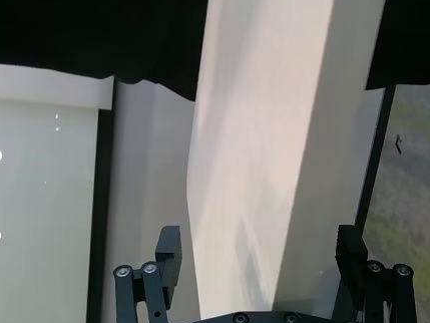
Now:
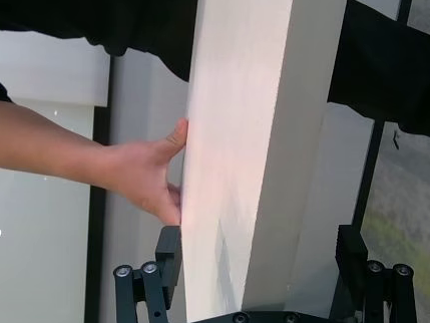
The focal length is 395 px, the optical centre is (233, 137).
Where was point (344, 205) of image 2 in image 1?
[345, 209]
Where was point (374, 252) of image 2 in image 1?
[374, 253]
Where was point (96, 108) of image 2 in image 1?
[100, 112]
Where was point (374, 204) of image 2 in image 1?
[376, 208]
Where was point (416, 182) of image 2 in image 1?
[418, 186]
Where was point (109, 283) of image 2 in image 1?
[110, 284]
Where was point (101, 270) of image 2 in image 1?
[103, 273]
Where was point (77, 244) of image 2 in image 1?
[79, 247]
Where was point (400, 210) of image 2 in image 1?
[402, 214]
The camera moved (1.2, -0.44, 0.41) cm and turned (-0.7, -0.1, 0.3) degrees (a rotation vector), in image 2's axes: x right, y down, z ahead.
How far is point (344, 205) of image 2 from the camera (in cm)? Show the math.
In image 1: (345, 209)
Lens distortion: small
With the camera's turn undone = (345, 209) rotated by (0.7, 0.1, -0.3) degrees = (346, 203)
Shift in x = 346 - 344 = 2 px, too small to triangulate
Estimated depth ~ 166.5 cm
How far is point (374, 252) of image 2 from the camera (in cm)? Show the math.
In image 1: (374, 253)
Lens distortion: small
With the camera's turn undone = (374, 253) rotated by (0.7, 0.1, -0.3) degrees = (375, 247)
Shift in y = 247 - 252 = -5 px, too small to triangulate
Estimated depth ~ 152.9 cm
